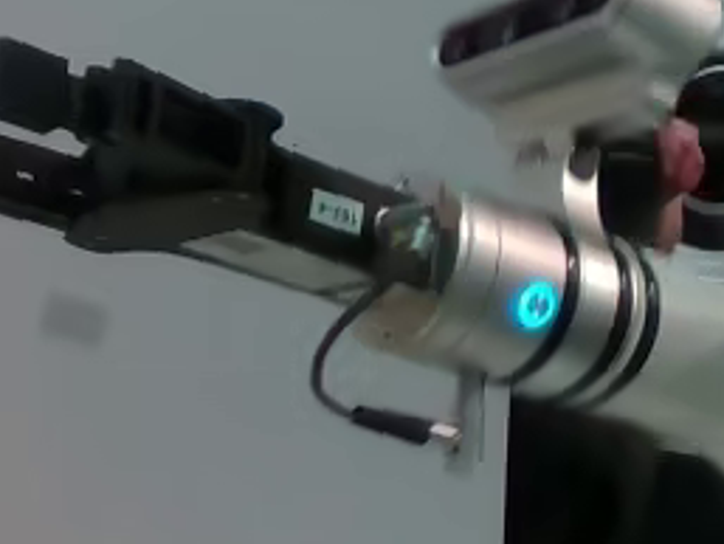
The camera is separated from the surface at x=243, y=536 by 762 millimetres.
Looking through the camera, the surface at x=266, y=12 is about 779 millimetres away.
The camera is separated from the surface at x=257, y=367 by 767 millimetres.
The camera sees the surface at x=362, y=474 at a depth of 761 millimetres.
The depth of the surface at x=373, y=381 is 764 millimetres.
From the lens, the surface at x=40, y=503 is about 770 millimetres away.
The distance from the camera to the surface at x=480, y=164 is 768 millimetres.
